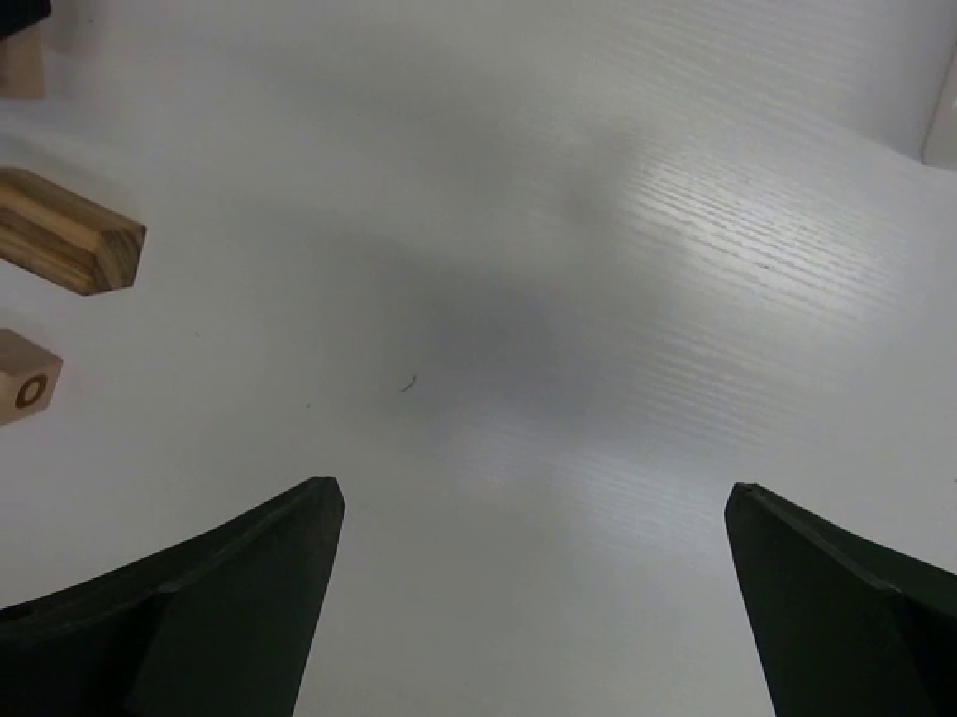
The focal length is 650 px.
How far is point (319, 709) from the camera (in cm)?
36.3
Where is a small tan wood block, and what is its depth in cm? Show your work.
Location: (63, 238)
Opposite edges: (43, 276), (80, 196)
Size in the image = √((80 - 43)² + (276 - 196)²) = 88 px
True size ≈ 3.8 cm
Depth = focal length × true size / size in the image = 650 × 3.8 / 88 = 28.1 cm
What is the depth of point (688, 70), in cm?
24.7
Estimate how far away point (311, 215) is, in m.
0.276
